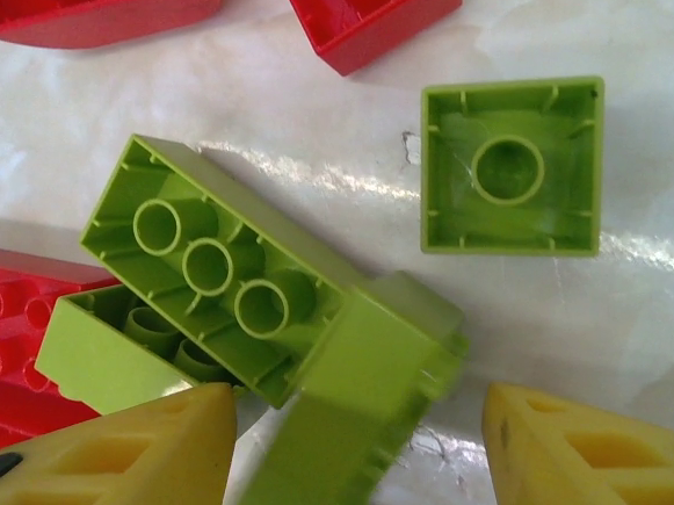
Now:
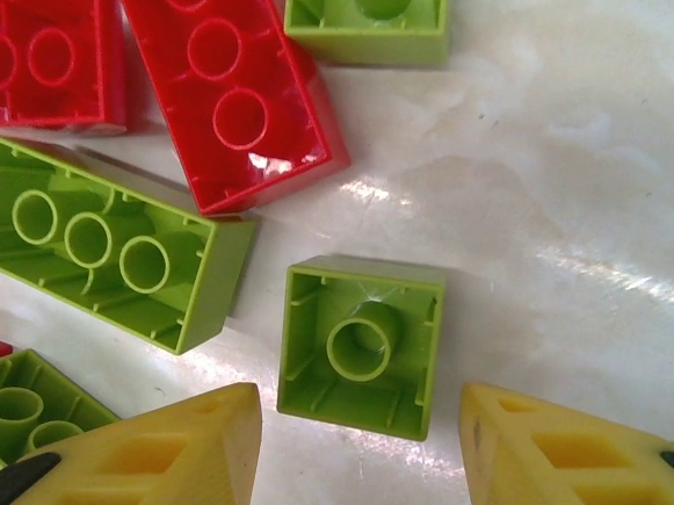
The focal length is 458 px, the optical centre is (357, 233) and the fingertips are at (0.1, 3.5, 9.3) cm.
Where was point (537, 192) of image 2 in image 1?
[673, 2]
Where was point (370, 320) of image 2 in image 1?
[518, 136]
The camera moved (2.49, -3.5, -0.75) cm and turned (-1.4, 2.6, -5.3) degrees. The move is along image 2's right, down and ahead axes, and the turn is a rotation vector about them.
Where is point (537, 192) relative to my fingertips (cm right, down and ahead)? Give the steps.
In image 1: (673, 2)
Lens distortion: small
Without the rotation = (673, 2) rotated by (1.4, -2.6, 5.3) degrees = (667, 24)
Disparity in y = 24 - 192 = -168 px
Pixels from centre = 24 - 233 = -209 px
Depth = (focal length · move down - pixels from centre · move ahead) / disparity = (458 · (-3.5) - (-209) · (-0.75)) / (-168) = (-1603 - 156.75) / (-168) = -1759.75 / (-168) = 10.5 cm
Right of the camera = (x - centre x) · depth / focal length = (537 - 357) · 10.5 / 458 = 4.1 cm
Down from the camera = (y - centre y) · depth / focal length = (192 - 233) · 10.5 / 458 = -0.9 cm
Offset = (right, down, depth) - fingertips = (4.1, -0.9, 10.5) - (0.1, 3.5, 9.3) = (4.0, -4.4, 1.2) cm
Would closing now pinch that exact spot? no
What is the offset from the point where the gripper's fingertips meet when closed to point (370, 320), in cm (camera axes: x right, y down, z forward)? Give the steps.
In image 1: (518, 136)
Lens distortion: small
Without the rotation = (518, 136) rotated by (1.4, -2.6, 5.3) degrees = (504, 140)
Disparity in y = 140 - 320 = -180 px
Pixels from centre = 140 - 233 = -93 px
Depth = (focal length · move down - pixels from centre · move ahead) / disparity = (458 · (-3.5) - (-93) · (-0.75)) / (-180) = (-1603 - 69.75) / (-180) = -1672.75 / (-180) = 9.3 cm
Right of the camera = (x - centre x) · depth / focal length = (370 - 357) · 9.3 / 458 = 0.3 cm
Down from the camera = (y - centre y) · depth / focal length = (320 - 233) · 9.3 / 458 = 1.8 cm
Offset = (right, down, depth) - fingertips = (0.3, 1.8, 9.3) - (0.1, 3.5, 9.3) = (0.2, -1.7, 0.0) cm
Would closing now pinch that exact spot? maybe
